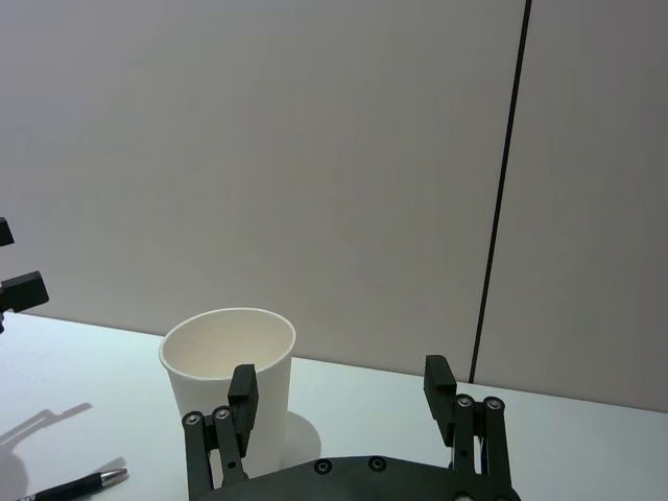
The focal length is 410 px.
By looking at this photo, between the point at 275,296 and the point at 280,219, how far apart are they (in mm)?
87

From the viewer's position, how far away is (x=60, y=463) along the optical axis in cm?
32.7

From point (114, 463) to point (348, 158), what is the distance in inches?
12.53

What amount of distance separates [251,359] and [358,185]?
176 mm

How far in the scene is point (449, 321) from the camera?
15.67 inches

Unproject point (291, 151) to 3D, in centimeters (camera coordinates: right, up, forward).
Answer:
(-3.7, 9.1, 37.6)

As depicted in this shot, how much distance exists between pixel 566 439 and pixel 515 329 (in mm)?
98

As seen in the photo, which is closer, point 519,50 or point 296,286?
point 519,50

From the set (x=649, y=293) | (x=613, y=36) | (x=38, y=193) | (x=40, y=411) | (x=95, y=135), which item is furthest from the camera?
(x=38, y=193)

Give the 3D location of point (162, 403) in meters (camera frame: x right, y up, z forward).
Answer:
(-0.160, -0.144, 0.385)

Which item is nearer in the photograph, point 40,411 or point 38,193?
point 40,411

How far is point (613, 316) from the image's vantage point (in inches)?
14.04

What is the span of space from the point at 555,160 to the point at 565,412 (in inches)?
8.58

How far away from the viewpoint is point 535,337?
381 mm

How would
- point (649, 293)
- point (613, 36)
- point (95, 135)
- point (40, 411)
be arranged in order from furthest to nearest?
point (95, 135) > point (40, 411) > point (649, 293) > point (613, 36)

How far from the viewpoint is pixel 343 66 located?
13.29 inches

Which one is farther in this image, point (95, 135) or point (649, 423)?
point (95, 135)

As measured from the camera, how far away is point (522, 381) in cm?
40.0

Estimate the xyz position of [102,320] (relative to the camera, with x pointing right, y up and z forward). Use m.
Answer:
(-0.289, -0.088, 0.514)

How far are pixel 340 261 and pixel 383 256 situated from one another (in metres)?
0.043

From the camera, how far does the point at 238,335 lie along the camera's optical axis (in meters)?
0.311

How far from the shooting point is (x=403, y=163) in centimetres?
35.5

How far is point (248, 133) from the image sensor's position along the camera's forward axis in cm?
37.9
